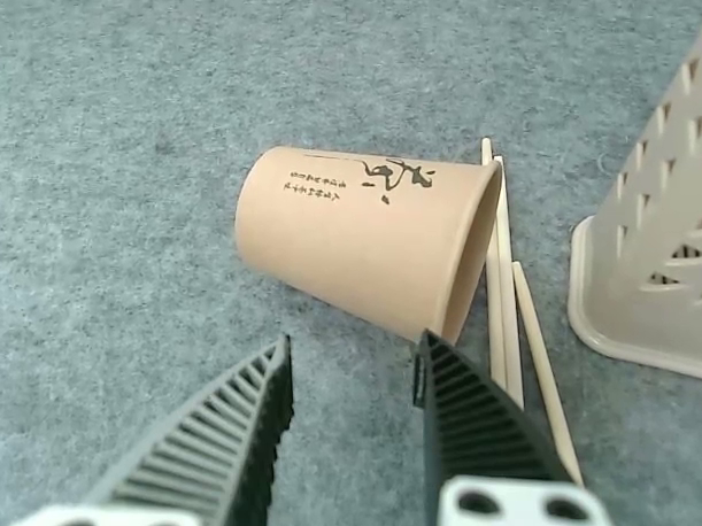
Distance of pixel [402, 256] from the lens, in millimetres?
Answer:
Estimated at 152 millimetres.
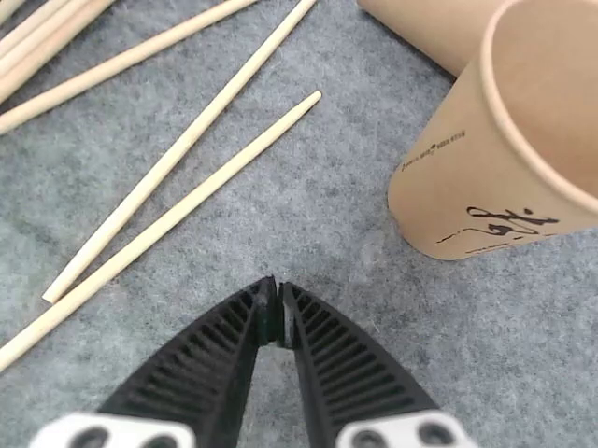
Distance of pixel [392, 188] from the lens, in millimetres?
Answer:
Estimated at 177 millimetres.
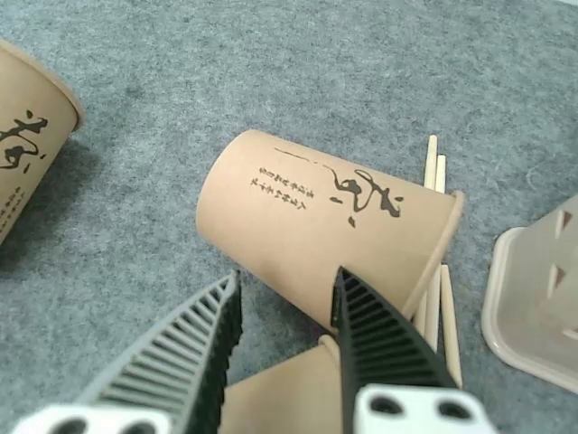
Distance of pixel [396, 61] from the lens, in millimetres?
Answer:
Estimated at 256 millimetres.
